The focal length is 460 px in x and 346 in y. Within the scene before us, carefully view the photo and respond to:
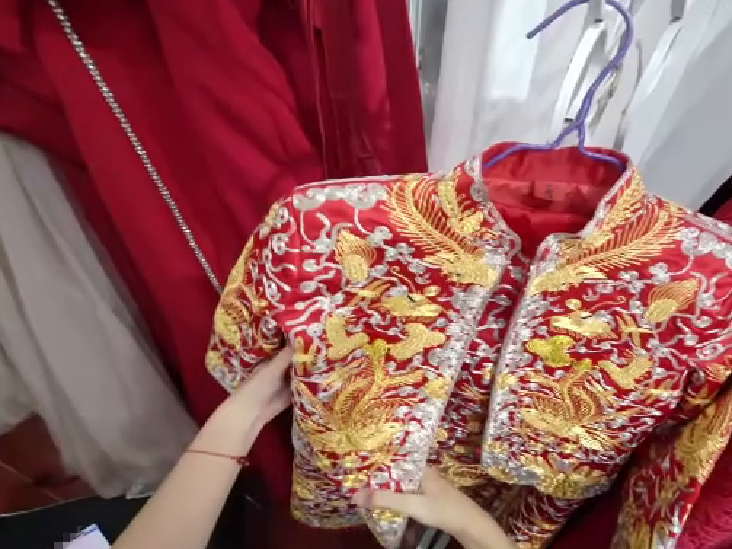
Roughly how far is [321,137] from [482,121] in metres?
0.25

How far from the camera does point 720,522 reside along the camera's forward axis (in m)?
0.33

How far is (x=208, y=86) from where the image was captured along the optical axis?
1.461ft

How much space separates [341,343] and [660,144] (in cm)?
50.6

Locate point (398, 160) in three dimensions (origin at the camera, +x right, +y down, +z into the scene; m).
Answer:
(0.049, -0.199, 0.604)

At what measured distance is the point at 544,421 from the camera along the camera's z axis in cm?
46.5

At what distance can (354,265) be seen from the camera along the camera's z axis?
0.36m

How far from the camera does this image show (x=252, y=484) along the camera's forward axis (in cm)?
115.1

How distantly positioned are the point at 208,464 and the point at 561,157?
17.01 inches

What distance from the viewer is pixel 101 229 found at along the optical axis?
640 mm

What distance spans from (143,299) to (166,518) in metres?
0.42

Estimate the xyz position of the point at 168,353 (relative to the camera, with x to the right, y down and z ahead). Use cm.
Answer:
(-29.6, 16.3, 79.6)

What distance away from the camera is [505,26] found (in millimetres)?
528

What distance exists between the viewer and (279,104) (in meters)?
0.47

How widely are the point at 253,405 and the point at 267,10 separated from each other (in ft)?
1.54

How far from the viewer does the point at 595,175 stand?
1.014ft

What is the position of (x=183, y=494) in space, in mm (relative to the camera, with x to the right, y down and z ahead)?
(-136, 229, 395)
